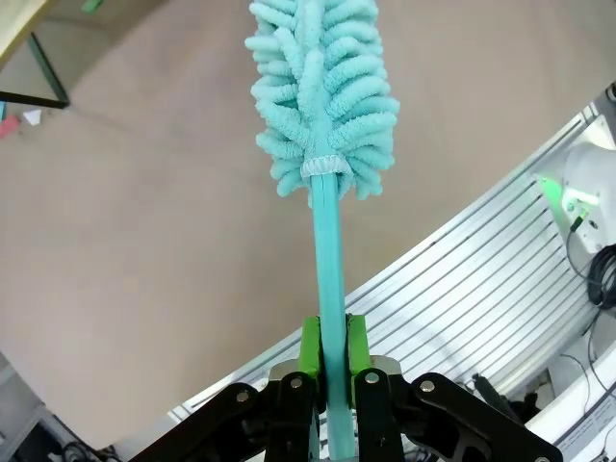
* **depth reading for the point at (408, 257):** 55.4 cm.
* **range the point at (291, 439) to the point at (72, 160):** 41.7 cm.
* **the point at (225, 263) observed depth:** 38.7 cm.
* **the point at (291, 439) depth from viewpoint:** 8.0 cm.
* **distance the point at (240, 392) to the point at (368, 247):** 30.9 cm.
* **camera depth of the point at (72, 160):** 34.7 cm.
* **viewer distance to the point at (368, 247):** 39.2 cm.
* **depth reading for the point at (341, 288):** 12.4 cm.
